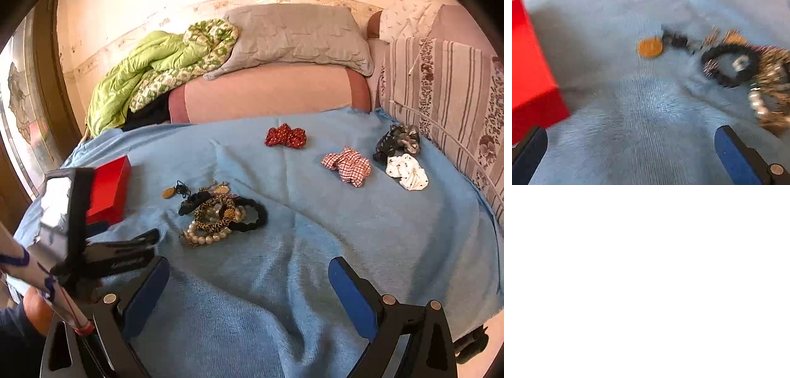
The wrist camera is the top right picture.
(1) Find the true width of the gold pendant at pixel (649,47). In inches, please. Digits only.
Solution: 1.0
(2) Where along the depth axis is the gold pendant at pixel (649,47), counting from the camera? In inches, please. Digits only.
Solution: 7.7
